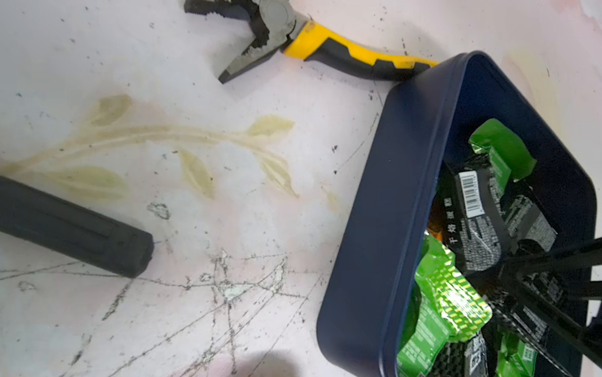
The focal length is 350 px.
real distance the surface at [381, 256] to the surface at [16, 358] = 0.15 m
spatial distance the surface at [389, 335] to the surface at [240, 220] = 0.09 m
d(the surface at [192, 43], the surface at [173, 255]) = 0.10 m
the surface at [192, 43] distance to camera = 0.18 m
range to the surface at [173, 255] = 0.16 m
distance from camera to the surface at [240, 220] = 0.18 m
